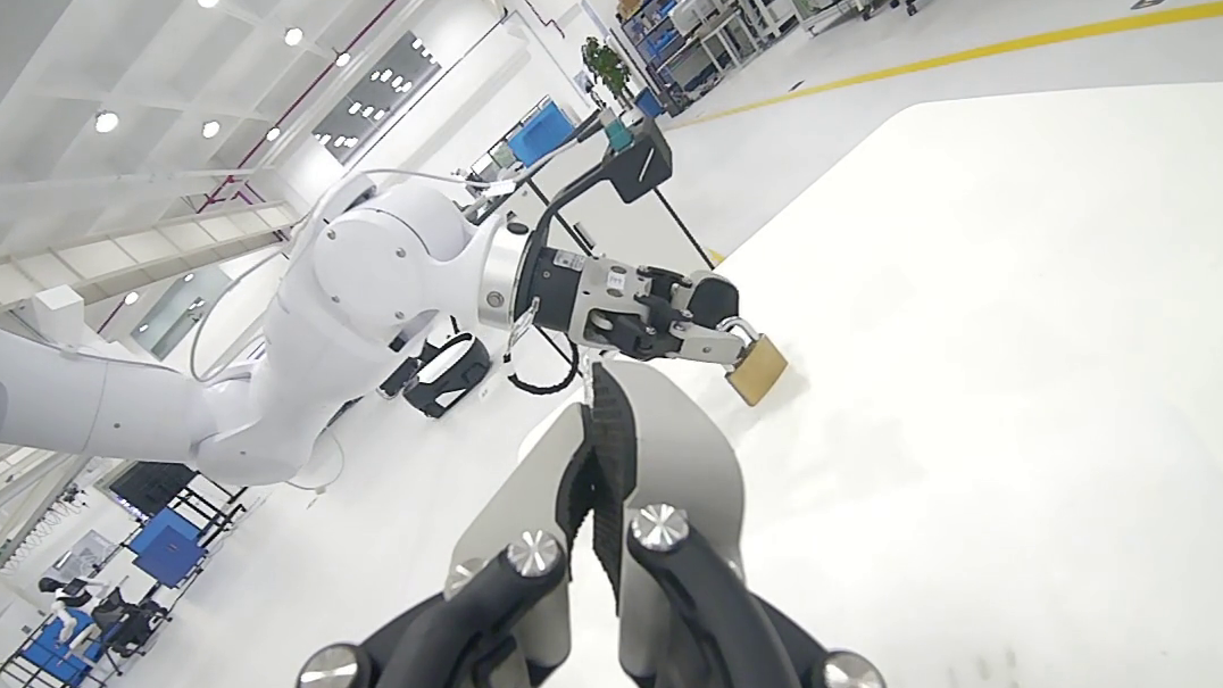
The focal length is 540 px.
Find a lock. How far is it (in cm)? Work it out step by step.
Position in the image: (759, 371)
Edges: (726, 375), (766, 336)
Apparent span = √((766 - 726)² + (375 - 336)²) = 56 px
Actual span ≈ 4.3 cm
Distance = focal length × actual span / apparent span = 540 × 4.3 / 56 = 41.5 cm
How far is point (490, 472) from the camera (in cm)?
272.0
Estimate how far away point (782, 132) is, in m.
3.292
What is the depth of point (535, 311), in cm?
36.9
